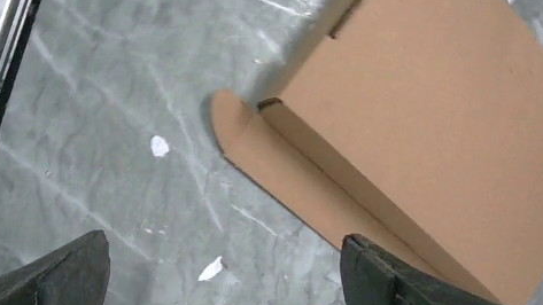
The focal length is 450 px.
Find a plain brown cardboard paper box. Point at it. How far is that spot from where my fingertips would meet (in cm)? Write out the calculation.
Where the fingertips would meet: pixel (232, 238), depth ≈ 14.9 cm
Plain brown cardboard paper box: pixel (420, 127), depth ≈ 23.6 cm
Forward = object depth − fingertip depth = 23.6 − 14.9 = 8.7 cm
Right of the fingertips ≈ 9.7 cm
Down from the fingertips ≈ -4.8 cm
Straight-line distance = √(forward² + right² + down²) = √(8.7² + 9.7² + (-4.8)²) = 13.9 cm
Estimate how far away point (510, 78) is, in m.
0.25
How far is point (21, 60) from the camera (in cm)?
20.9
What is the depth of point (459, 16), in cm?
23.9
